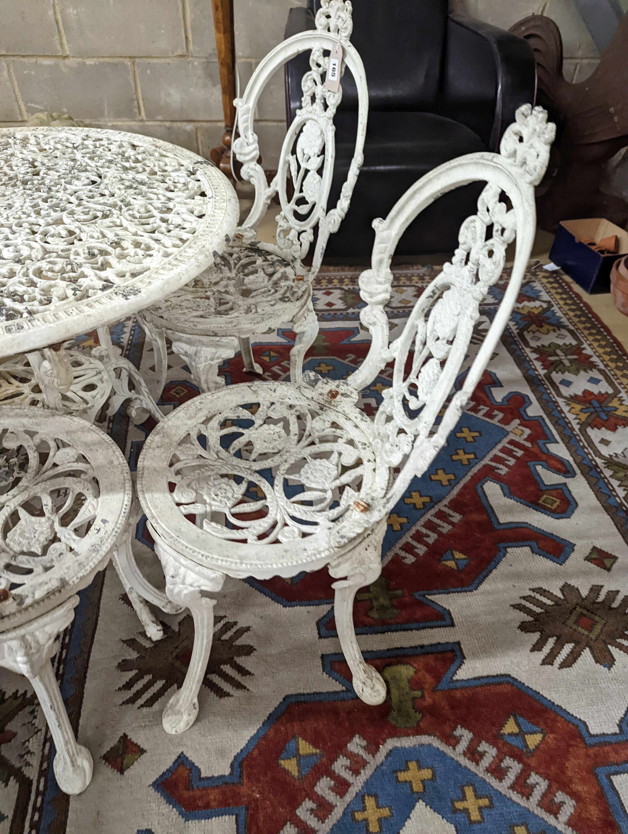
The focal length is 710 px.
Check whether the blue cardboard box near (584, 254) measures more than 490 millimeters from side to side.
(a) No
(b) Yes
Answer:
(a) No
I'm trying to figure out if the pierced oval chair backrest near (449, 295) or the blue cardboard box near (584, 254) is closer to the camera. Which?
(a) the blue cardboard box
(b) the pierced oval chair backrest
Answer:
(b) the pierced oval chair backrest
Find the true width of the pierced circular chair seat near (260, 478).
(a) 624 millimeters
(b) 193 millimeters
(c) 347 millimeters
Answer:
(c) 347 millimeters
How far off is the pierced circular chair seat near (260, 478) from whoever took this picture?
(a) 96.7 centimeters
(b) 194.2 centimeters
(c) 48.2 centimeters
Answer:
(a) 96.7 centimeters
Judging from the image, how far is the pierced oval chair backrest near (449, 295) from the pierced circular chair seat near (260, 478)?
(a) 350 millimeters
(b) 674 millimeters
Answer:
(a) 350 millimeters
